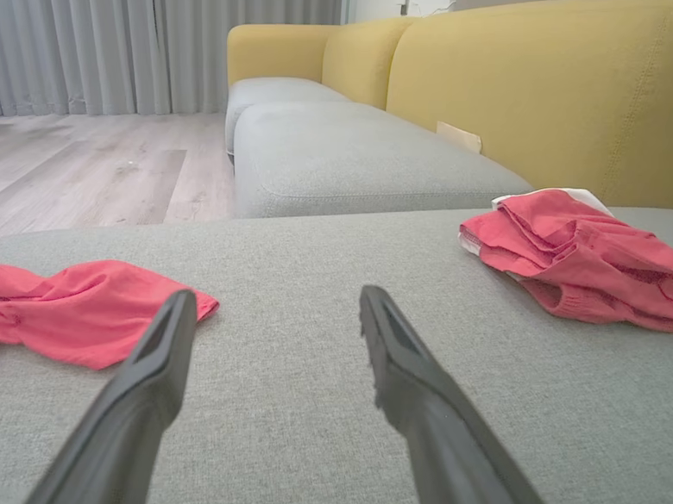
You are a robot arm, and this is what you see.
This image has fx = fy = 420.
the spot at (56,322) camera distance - 0.257 m
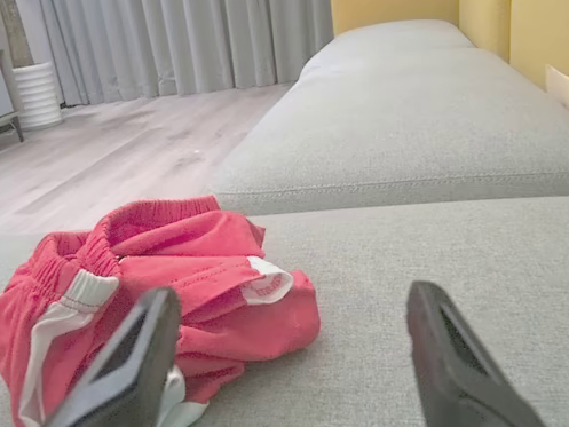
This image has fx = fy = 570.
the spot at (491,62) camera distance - 1.316 m
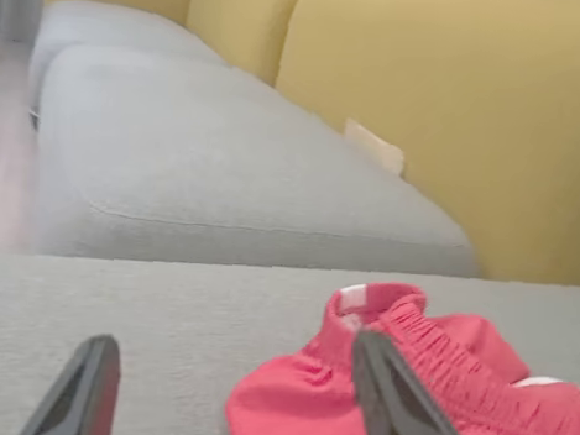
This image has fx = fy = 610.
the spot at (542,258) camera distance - 0.823 m
